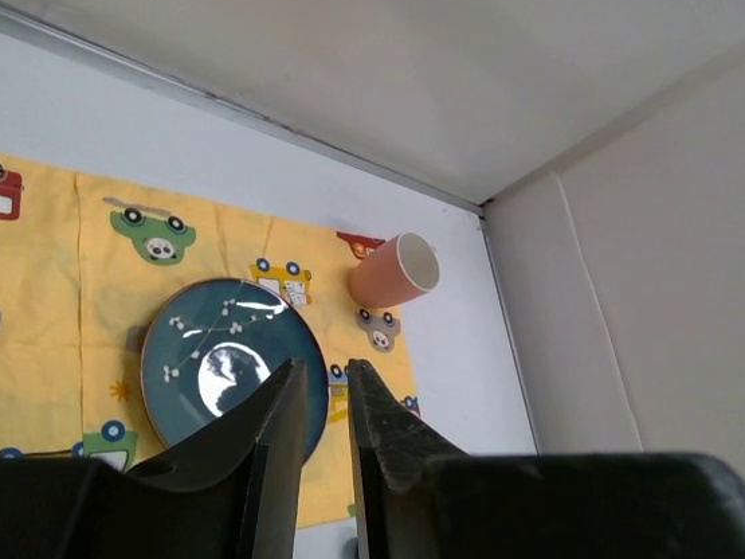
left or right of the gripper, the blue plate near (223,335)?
Left.
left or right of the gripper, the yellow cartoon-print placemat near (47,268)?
Left.
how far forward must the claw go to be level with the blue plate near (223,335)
24.1cm.
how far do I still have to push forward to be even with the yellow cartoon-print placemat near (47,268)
23.4cm.
